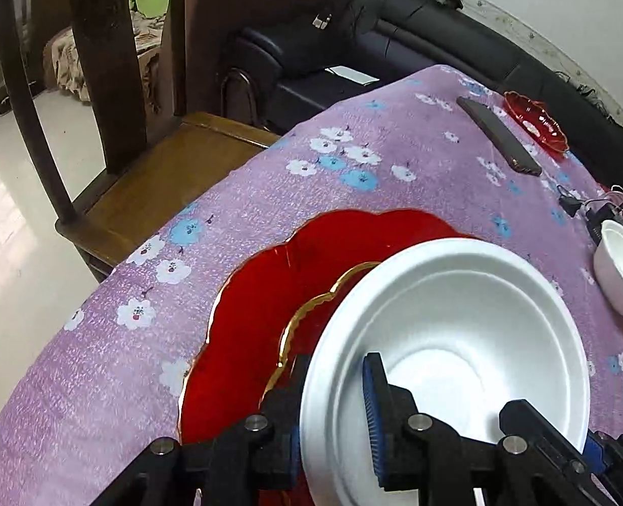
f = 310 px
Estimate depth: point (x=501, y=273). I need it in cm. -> Point (x=501, y=273) sits about 11.3 centimetres away.
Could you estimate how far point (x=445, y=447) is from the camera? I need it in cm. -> I'd estimate 6.0 centimetres.
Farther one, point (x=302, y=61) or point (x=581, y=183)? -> My answer is point (x=302, y=61).
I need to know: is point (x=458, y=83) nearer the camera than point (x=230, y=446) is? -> No
